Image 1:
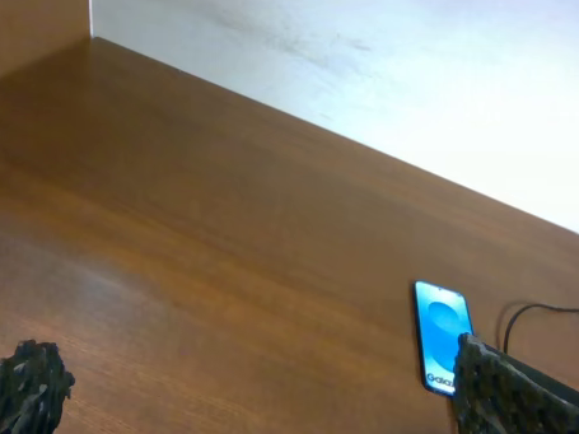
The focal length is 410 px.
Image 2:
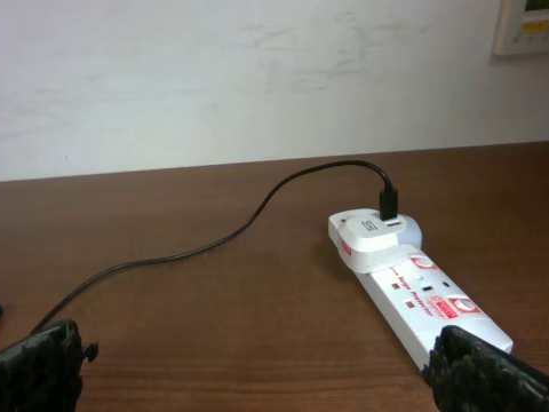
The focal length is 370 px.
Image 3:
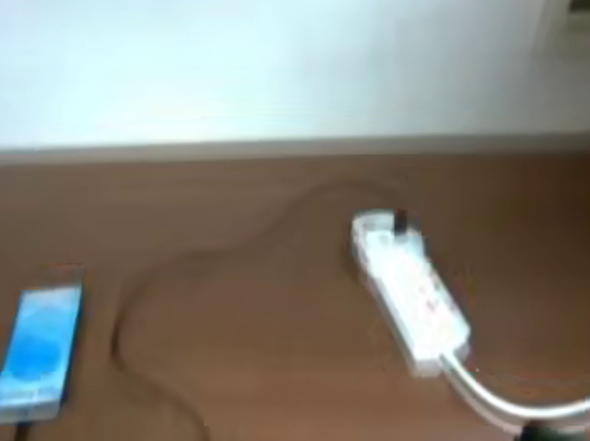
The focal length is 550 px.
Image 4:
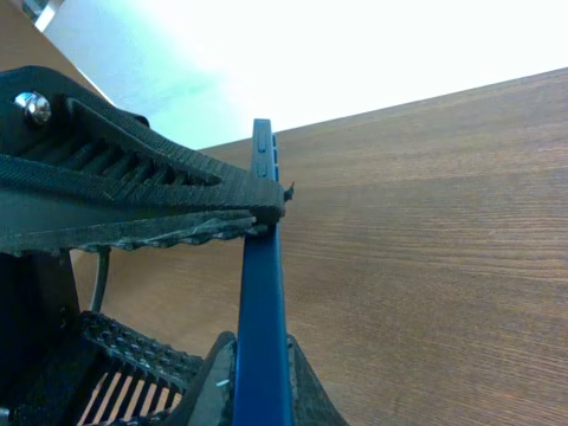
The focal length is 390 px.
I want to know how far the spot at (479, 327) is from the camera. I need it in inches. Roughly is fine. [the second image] 11
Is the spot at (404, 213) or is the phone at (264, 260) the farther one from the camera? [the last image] spot at (404, 213)
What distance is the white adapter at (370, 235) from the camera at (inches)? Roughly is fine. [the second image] 13
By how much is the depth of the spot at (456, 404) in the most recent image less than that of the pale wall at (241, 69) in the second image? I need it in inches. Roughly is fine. 12
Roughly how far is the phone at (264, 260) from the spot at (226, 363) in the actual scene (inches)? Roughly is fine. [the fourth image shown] 1
